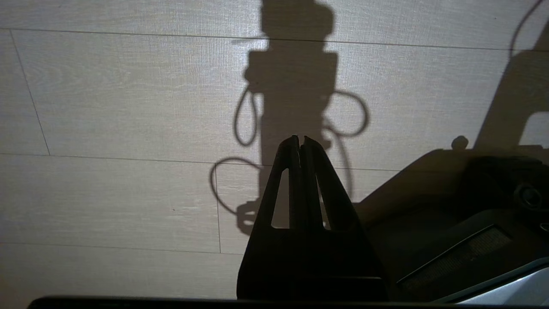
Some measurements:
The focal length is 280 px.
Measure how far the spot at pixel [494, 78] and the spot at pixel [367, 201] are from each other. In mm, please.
267
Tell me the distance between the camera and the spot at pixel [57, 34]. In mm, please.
401
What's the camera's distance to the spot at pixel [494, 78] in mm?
409
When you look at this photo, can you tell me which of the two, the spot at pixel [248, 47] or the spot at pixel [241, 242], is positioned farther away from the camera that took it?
spot at pixel [241, 242]
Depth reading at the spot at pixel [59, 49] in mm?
408
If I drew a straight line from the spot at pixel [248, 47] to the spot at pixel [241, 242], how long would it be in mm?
354
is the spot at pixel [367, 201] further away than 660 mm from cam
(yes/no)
no
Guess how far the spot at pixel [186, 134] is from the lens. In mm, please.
456
